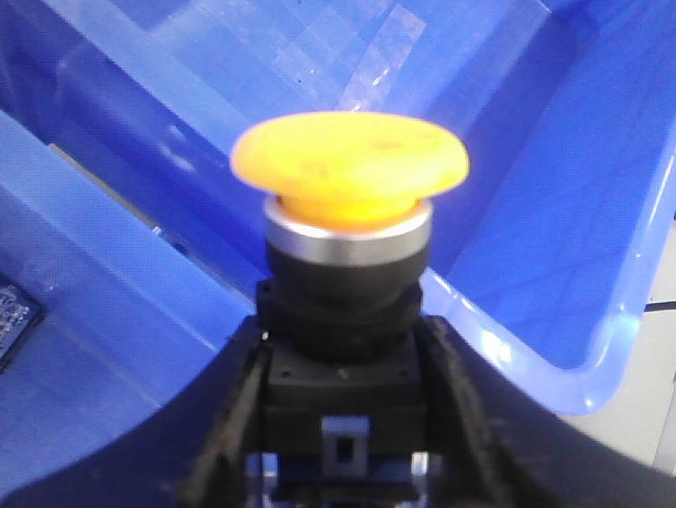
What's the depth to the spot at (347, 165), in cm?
Approx. 8.7 cm
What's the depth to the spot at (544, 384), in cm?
Approx. 17.9 cm
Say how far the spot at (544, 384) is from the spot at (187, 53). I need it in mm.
Approx. 293 mm
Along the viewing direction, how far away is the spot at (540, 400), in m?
Approx. 0.177 m
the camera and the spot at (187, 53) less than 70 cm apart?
Yes
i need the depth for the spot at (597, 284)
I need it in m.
Approx. 0.218 m
